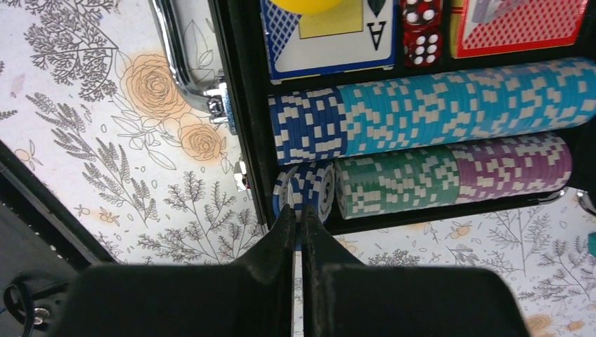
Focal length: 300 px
1. Can you estimate how far the briefcase at [239, 84] is from the blue chips at [313, 193]?
1) 0.048 m
2) 0.033 m
3) 0.070 m
3) 0.070 m
2. What depth does the camera see the blue chips at [313, 193] at?
1) 0.169 m
2) 0.295 m
1) 0.169 m
3. Straight-line distance, point [244, 163] to point [146, 161]?
1) 0.368 m
2) 0.080 m
3) 0.172 m
2) 0.080 m
